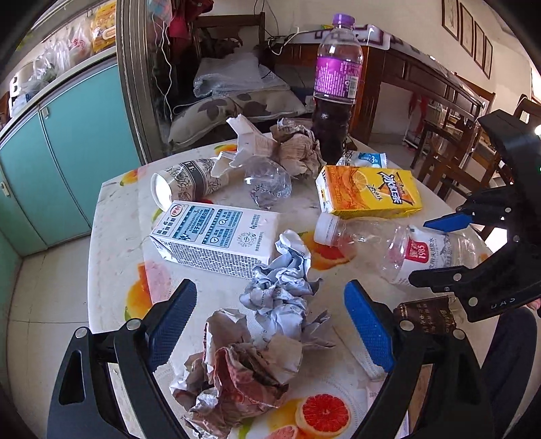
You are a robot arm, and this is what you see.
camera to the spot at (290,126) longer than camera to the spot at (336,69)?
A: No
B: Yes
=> B
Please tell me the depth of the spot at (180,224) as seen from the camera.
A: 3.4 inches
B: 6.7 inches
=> B
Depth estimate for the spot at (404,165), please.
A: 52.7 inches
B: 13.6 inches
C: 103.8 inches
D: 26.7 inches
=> A
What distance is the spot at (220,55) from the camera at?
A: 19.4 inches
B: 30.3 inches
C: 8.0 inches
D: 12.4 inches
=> B
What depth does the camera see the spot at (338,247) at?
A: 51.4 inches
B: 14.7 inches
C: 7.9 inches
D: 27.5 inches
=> C
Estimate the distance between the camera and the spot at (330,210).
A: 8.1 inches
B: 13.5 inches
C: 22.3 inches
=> A
